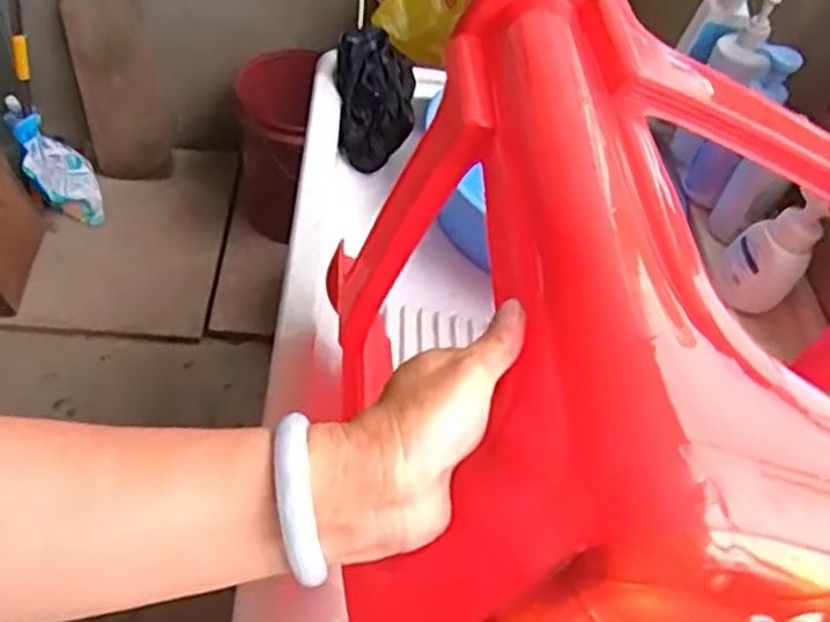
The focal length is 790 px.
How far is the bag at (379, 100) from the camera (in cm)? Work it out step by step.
Edges: (369, 25), (377, 172)
Physical size ≈ 20.5 cm
Size in the image = sqrt((377 - 369)^2 + (172 - 25)^2) = 147 px
Distance from the camera = focal length * physical size / size in the image = 790 * 20.5 / 147 = 110.2 cm
